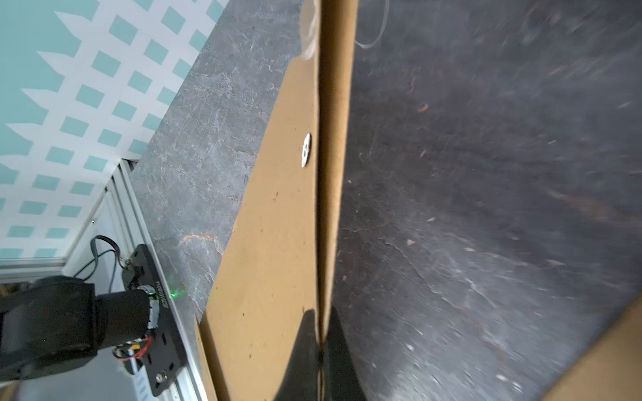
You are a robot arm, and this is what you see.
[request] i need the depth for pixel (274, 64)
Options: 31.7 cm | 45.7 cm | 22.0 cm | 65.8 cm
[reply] 31.7 cm
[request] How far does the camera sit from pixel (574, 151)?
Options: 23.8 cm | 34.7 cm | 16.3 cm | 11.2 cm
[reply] 16.3 cm
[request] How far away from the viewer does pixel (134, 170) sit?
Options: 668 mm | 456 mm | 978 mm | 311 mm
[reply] 456 mm
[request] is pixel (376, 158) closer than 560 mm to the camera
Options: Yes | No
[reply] Yes
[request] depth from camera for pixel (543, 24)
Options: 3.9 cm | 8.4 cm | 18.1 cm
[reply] 18.1 cm
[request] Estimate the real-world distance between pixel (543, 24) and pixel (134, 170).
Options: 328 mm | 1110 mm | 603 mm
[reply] 603 mm
